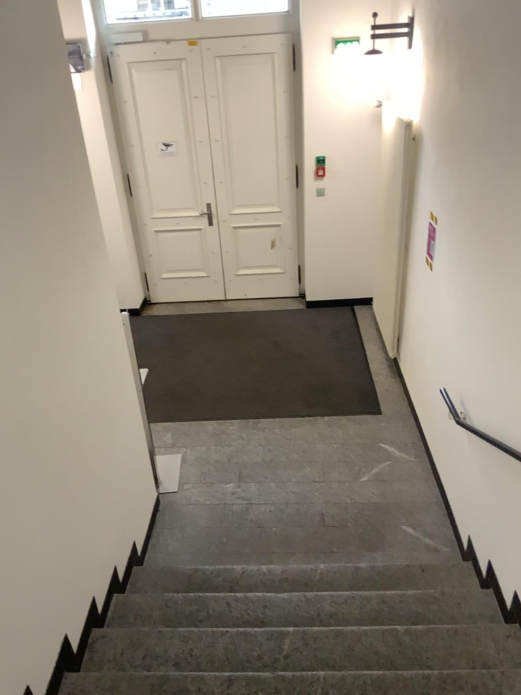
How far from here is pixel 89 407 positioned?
103 inches

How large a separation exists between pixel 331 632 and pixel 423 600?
0.56m

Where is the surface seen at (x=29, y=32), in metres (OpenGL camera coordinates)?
(-0.86, 1.15, -2.16)

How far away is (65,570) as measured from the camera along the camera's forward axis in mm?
2303

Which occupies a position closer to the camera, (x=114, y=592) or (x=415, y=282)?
(x=114, y=592)

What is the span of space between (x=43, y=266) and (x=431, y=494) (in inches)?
115

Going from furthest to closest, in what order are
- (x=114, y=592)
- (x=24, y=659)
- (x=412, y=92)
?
(x=412, y=92) > (x=114, y=592) > (x=24, y=659)

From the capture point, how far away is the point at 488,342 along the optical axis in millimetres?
2859

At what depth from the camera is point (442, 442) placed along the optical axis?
365 centimetres

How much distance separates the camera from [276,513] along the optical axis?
12.5 feet

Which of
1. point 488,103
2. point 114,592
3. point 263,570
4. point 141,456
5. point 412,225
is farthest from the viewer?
point 412,225

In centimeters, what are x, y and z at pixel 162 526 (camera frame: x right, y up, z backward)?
(-63, -122, -376)

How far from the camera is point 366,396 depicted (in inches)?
193

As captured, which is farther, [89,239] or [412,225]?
[412,225]

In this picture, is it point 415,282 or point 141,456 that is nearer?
point 141,456

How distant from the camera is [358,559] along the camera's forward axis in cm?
333

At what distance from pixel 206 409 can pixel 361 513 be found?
167 centimetres

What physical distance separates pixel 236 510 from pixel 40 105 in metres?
2.72

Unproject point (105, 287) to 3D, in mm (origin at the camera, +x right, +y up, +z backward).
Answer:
(-782, 266, -2936)

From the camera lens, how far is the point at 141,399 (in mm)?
3658

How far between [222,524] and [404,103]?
3407mm

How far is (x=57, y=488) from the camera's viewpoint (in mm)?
2242

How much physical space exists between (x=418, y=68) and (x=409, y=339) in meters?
2.08
